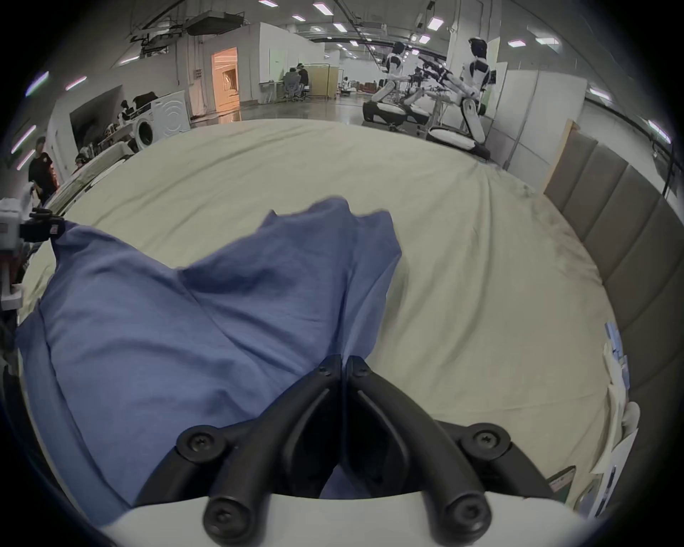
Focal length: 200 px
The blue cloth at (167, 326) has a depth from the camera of 113 mm.
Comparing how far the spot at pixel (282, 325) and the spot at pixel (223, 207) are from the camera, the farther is the spot at pixel (223, 207).
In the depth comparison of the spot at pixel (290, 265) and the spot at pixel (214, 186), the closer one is the spot at pixel (290, 265).
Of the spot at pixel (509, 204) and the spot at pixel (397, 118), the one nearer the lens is the spot at pixel (509, 204).
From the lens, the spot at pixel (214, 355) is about 107 mm away.
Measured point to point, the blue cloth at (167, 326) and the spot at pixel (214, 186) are 233 mm apart.
